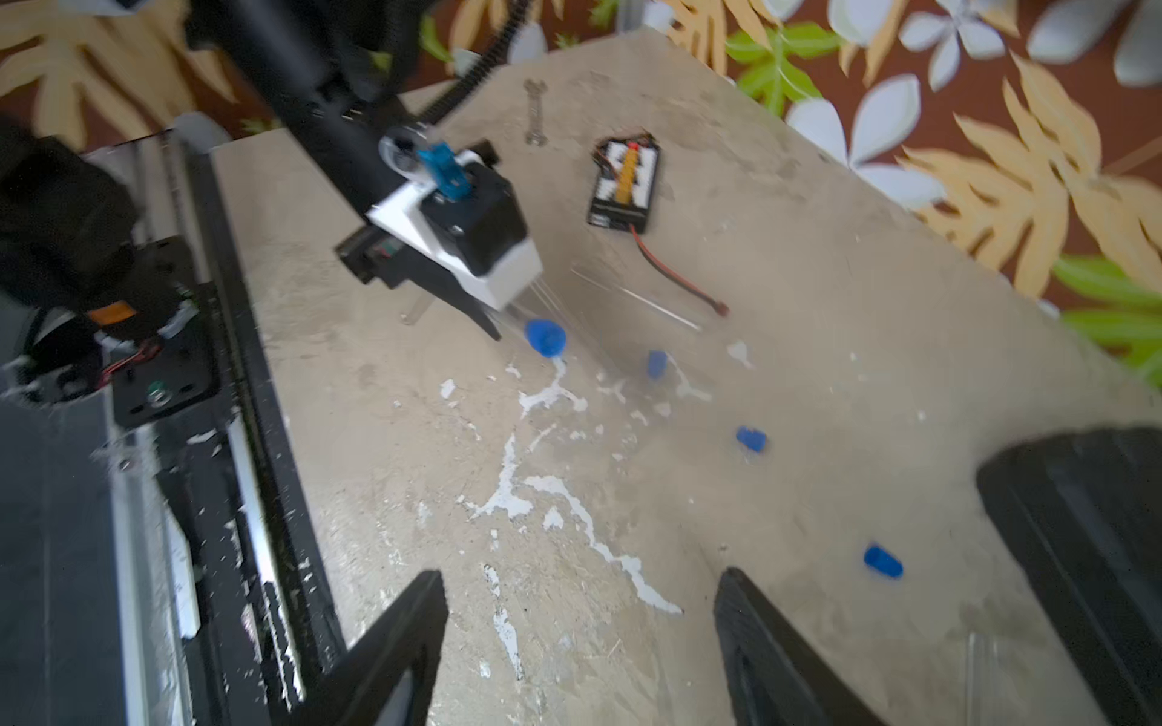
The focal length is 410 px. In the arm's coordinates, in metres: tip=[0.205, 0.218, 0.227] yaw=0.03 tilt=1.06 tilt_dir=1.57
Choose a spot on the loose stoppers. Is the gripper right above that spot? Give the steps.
Loose stoppers: pixel (750, 437)
Spot straight below the gripper: (563, 633)
Error right in the picture ≈ 0.151 m
Error up in the picture ≈ 0.130 m
Picture right, in the arm's axes = (cos(yaw), sin(yaw)) = (cos(0.03), sin(0.03)) = (1.000, 0.030)
Picture up, in the arm's axes = (-sin(yaw), cos(yaw)) = (-0.030, 1.000)
Move = error right * picture right + error up * picture up = 0.151 * (1.000, 0.030) + 0.130 * (-0.030, 1.000) = (0.147, 0.135) m
New position = tip + move = (0.205, 0.218) + (0.147, 0.135) = (0.352, 0.353) m
Length of the move = sqrt(0.147^2 + 0.135^2) = 0.200 m
Lined up (within 0.02 m)? 0.200 >= 0.02, so no
